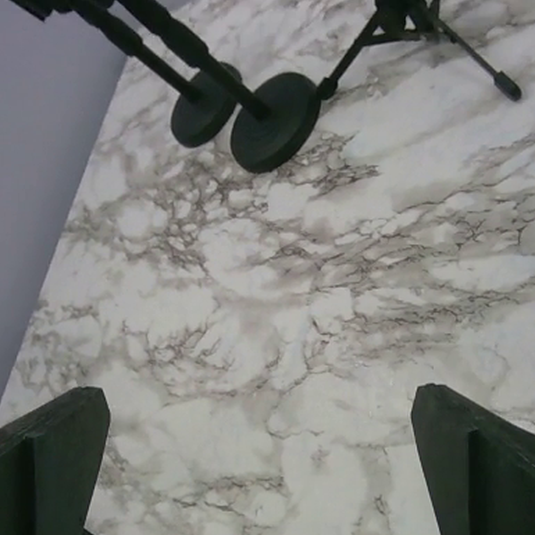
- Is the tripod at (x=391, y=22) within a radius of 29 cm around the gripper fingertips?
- No.
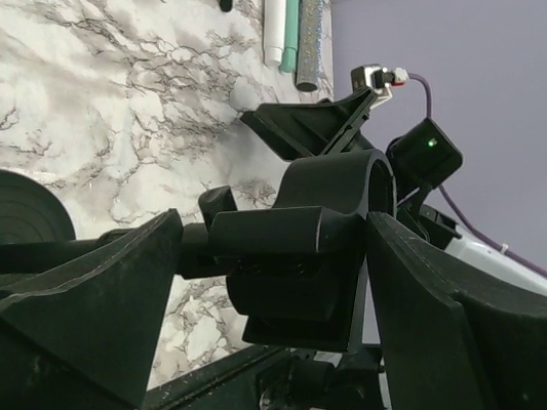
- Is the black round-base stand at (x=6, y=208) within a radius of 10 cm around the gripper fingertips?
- No.
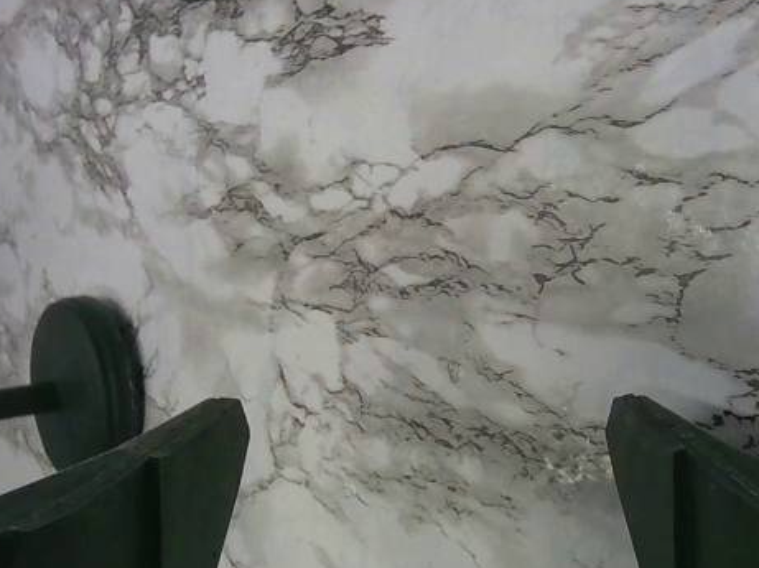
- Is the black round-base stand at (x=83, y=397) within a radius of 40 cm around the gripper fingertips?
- Yes.
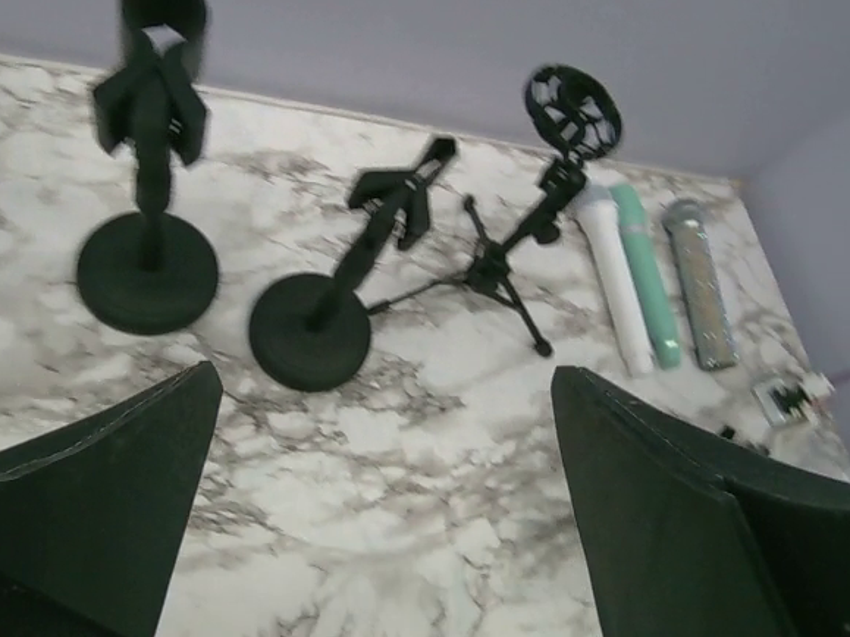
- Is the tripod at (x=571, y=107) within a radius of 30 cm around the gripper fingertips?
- No.
